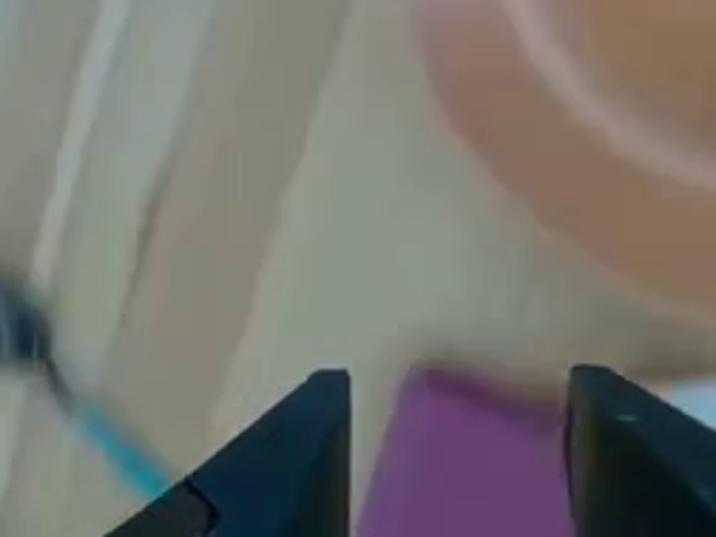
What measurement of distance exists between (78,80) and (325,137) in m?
0.099

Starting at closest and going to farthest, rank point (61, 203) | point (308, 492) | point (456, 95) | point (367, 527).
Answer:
point (308, 492), point (456, 95), point (367, 527), point (61, 203)

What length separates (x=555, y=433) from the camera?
0.962 ft

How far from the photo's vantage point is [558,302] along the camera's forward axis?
0.304 m

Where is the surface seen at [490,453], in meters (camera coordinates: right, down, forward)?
(0.043, 0.060, 0.298)

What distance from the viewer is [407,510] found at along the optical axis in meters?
0.313

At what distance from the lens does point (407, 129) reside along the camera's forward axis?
30.9 cm

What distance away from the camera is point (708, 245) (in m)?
0.285

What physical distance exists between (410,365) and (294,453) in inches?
9.47

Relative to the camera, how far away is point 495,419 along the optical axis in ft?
0.975

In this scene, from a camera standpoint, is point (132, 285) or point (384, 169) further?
point (132, 285)

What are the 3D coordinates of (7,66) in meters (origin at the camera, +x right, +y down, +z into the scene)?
(-0.134, -0.077, 0.350)

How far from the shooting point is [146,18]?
0.331 metres

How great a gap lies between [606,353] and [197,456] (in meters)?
0.159

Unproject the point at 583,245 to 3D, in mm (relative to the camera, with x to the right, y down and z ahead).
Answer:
(73, -7, 297)

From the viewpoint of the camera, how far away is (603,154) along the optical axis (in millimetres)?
290

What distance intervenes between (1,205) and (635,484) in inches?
12.87

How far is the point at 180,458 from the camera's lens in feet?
1.169

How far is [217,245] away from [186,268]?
16 millimetres

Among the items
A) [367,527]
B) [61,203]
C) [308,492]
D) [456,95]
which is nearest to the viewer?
[308,492]

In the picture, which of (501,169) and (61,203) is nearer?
(501,169)

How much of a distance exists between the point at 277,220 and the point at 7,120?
11.7cm
